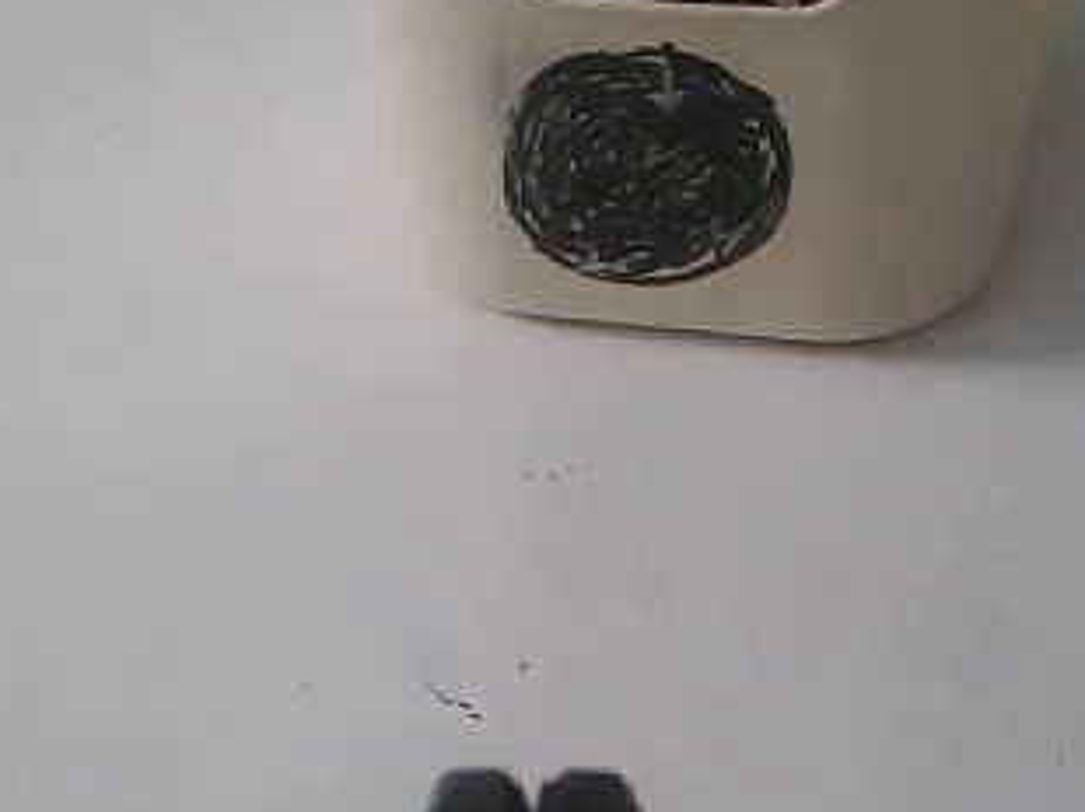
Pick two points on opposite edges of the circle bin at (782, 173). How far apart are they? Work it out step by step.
Real size ≈ 15.1 cm
Edge pixels: (365, 8), (1055, 8)
Size in pixels = 1055 - 365 = 690 px
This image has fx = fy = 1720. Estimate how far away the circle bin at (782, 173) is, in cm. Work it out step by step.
Distance from the camera = focal length × real size / size in pixels = 1720 × 15.1 / 690 = 37.6 cm
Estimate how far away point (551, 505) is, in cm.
38.0
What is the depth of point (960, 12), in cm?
35.8
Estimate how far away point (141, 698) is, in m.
0.339
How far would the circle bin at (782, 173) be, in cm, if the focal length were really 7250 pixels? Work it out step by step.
Distance from the camera = focal length × real size / size in pixels = 7250 × 15.1 / 690 = 158.7 cm
